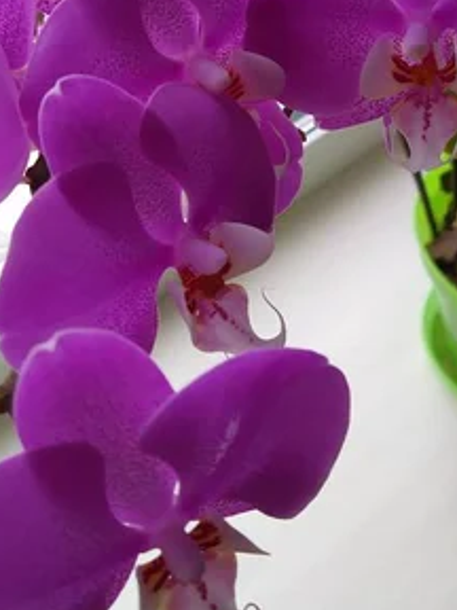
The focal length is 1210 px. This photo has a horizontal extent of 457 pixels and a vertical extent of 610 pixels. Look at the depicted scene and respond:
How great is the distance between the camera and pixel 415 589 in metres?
0.78

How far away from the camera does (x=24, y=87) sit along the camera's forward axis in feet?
1.05

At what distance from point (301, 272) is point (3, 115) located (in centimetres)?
64

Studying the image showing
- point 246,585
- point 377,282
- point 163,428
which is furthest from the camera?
point 377,282

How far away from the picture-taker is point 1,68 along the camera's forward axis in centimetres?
31

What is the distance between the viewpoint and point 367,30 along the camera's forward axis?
0.35 meters

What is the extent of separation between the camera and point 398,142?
1.23ft

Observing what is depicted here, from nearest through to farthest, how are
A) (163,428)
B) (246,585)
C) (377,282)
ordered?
(163,428) < (246,585) < (377,282)

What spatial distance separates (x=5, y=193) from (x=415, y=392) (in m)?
0.57

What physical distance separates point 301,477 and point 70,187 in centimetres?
10

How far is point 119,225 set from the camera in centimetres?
32

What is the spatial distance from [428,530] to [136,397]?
0.54 meters

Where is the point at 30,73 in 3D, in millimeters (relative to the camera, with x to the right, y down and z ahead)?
(-52, -61, 317)

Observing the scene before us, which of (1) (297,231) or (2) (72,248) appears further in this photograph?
(1) (297,231)

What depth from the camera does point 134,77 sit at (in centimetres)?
33

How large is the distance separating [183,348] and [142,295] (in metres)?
0.56

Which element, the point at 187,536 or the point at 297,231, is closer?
the point at 187,536

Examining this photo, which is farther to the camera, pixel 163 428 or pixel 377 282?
pixel 377 282

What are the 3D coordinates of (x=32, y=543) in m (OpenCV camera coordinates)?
(-0.05, 0.06, 0.30)

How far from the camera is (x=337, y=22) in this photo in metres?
0.34

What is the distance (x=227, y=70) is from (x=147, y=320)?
0.07 meters

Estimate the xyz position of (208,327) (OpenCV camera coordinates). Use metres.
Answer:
(-0.01, 0.01, 0.35)

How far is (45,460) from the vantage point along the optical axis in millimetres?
293
